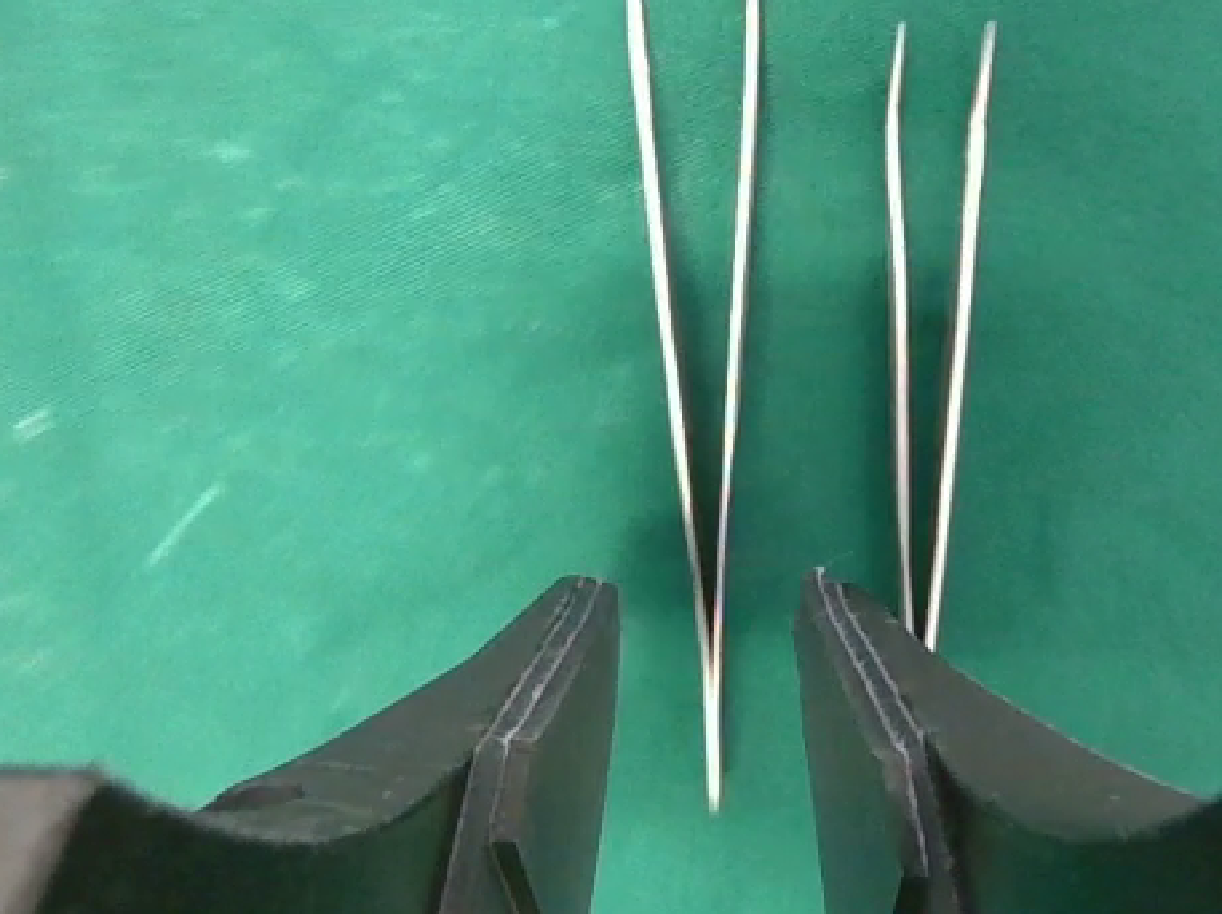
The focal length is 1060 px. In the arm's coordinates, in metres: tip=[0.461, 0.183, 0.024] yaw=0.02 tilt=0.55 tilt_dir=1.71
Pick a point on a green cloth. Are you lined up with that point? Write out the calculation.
Green cloth: at (252, 212)
Spot straight below the gripper: (696, 548)
Error right in the picture ≈ -0.064 m
Error up in the picture ≈ 0.050 m
Picture right, in the arm's axes = (cos(yaw), sin(yaw)) = (cos(0.02), sin(0.02)) = (1.000, 0.020)
Picture up, in the arm's axes = (-sin(yaw), cos(yaw)) = (-0.020, 1.000)
Move = error right * picture right + error up * picture up = -0.064 * (1.000, 0.020) + 0.050 * (-0.020, 1.000) = (-0.065, 0.049) m
New position = tip + move = (0.461, 0.183) + (-0.065, 0.049) = (0.396, 0.232) m
Distance to move = sqrt((-0.065)^2 + 0.049^2) = 0.081 m
Lined up (within 0.02 m)? 0.081 >= 0.02, so no
